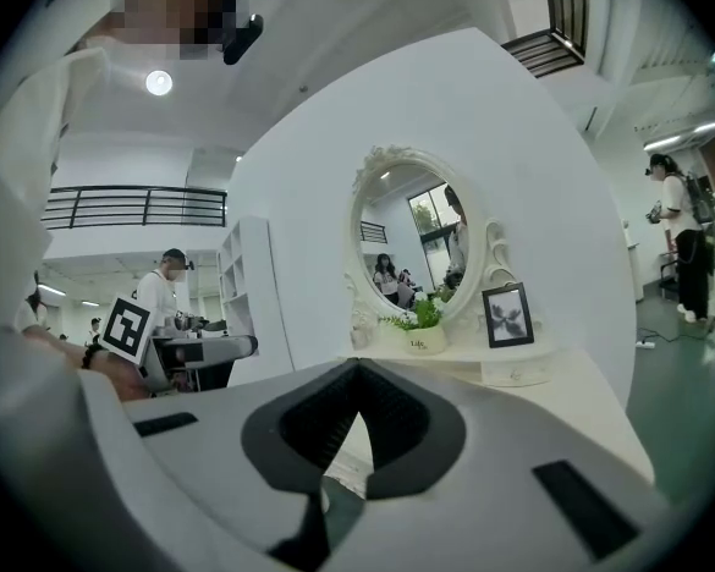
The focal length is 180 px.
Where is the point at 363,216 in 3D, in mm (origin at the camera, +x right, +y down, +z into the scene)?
(27, -311, 795)

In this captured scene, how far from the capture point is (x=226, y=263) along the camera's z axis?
1.81 meters

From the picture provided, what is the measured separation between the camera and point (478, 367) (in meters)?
0.44

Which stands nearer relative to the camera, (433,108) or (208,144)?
(433,108)

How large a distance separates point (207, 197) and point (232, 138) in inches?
67.97

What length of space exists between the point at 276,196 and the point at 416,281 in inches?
56.33

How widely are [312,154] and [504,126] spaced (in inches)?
42.30

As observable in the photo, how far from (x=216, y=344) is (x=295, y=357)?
4.886 ft

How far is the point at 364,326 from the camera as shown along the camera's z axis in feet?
2.53

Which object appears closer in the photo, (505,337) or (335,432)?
(335,432)

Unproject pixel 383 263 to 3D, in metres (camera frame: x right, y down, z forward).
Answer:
(0.108, -0.094, 0.763)

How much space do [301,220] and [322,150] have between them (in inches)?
18.53

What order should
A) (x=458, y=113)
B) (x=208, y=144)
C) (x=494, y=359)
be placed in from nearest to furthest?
(x=494, y=359) < (x=458, y=113) < (x=208, y=144)

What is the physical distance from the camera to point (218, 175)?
3636 millimetres

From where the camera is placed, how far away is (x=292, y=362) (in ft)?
5.06

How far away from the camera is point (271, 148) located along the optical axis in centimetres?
153.7

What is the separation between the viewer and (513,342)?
37.4 centimetres

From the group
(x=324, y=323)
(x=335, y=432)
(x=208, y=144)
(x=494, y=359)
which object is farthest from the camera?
(x=208, y=144)

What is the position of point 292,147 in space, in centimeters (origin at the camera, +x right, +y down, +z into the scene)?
(-52.5, -110.2, 120.4)

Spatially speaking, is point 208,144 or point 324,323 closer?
point 324,323

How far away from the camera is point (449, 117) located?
46.2 centimetres

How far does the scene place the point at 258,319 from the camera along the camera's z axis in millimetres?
1403

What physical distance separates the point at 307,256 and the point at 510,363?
112.9cm
